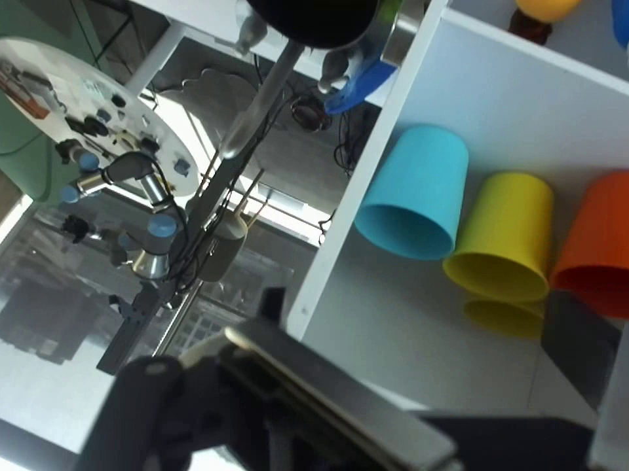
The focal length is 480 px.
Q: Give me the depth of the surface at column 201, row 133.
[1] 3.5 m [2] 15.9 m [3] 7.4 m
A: 1
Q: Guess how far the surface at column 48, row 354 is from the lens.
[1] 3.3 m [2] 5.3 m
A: 1
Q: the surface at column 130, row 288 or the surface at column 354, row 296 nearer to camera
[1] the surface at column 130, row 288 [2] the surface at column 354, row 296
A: 2
